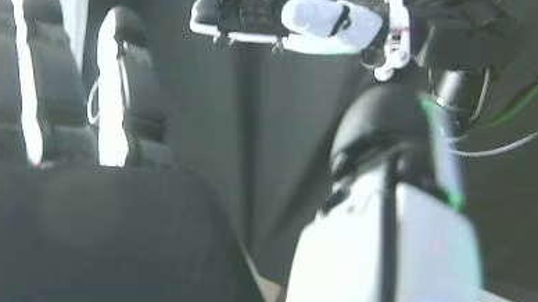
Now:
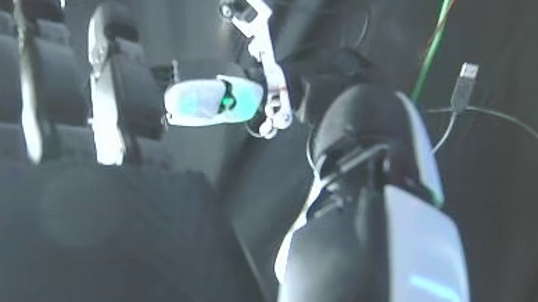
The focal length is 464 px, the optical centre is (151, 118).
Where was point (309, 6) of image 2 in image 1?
out of view
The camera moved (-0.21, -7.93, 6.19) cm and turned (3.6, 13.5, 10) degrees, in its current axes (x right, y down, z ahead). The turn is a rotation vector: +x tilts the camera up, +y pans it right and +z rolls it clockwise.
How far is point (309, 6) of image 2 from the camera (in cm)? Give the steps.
Same point in image 1: out of view, so can't triangulate
Depth ≈ 85.1 cm
